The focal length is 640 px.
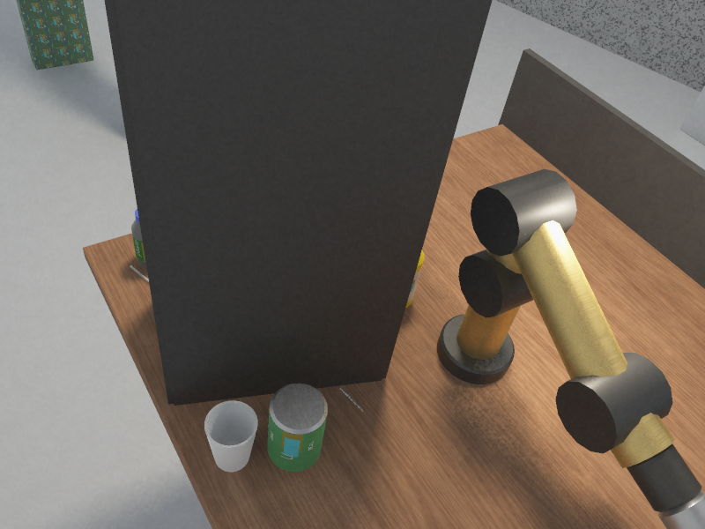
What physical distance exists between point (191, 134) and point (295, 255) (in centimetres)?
20.2

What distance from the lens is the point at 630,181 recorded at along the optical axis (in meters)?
1.284

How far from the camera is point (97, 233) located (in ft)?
7.095

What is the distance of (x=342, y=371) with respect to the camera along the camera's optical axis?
3.095 ft

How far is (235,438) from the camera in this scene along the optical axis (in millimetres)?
881

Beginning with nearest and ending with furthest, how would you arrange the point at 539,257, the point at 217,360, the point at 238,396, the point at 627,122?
the point at 539,257 → the point at 217,360 → the point at 238,396 → the point at 627,122

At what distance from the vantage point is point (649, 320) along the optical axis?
3.757ft

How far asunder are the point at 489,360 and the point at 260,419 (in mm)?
361

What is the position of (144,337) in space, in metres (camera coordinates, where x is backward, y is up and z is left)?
(-0.989, -0.112, 0.322)

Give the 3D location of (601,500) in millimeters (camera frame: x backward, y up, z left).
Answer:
(-894, -329, -347)

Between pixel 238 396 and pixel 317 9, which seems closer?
pixel 317 9

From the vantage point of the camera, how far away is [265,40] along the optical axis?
1.783ft

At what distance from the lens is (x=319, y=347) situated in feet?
2.910

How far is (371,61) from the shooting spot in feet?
1.903

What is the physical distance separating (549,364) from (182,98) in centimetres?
74.3

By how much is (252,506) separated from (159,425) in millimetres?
966

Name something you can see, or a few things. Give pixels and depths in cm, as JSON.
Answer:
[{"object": "can", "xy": [296, 427], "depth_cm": 79.2}, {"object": "cup", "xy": [231, 431], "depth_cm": 87.0}]

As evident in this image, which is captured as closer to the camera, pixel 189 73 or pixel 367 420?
pixel 189 73
